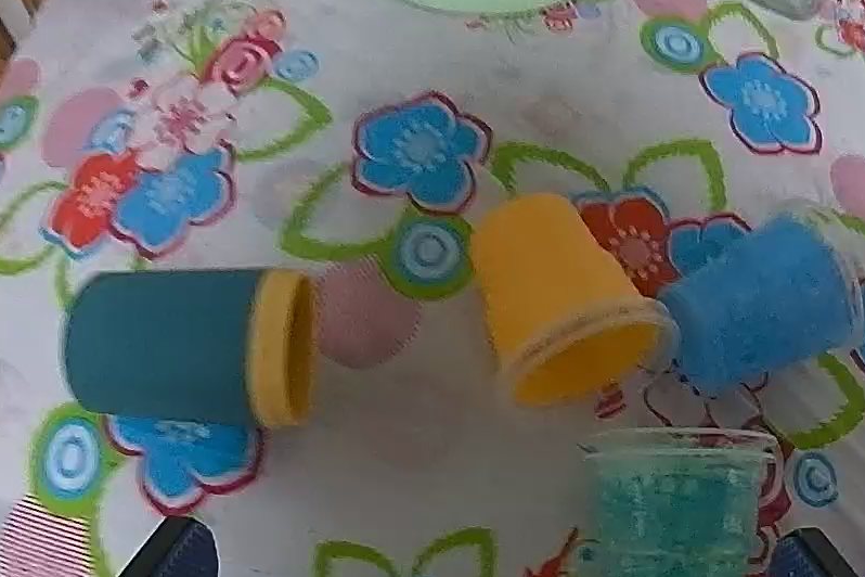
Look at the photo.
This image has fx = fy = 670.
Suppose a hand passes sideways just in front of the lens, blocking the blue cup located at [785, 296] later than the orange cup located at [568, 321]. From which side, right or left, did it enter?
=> Left
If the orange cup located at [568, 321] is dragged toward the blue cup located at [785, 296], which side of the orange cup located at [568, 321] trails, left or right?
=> Left
